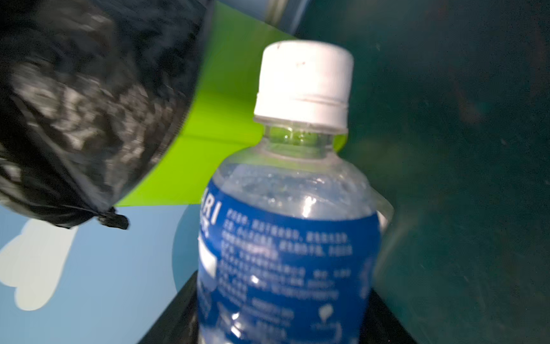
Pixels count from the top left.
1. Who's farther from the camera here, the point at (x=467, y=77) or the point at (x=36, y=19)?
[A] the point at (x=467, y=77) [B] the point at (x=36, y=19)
[A]
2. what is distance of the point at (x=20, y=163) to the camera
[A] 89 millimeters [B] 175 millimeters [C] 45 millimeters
[B]
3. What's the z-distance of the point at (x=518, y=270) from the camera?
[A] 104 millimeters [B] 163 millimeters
[B]
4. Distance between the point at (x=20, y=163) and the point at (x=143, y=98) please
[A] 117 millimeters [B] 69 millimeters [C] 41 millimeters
[A]
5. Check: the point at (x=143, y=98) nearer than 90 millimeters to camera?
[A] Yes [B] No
[B]
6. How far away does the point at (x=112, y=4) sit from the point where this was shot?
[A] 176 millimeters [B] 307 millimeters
[A]
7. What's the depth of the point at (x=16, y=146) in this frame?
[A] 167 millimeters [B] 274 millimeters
[A]
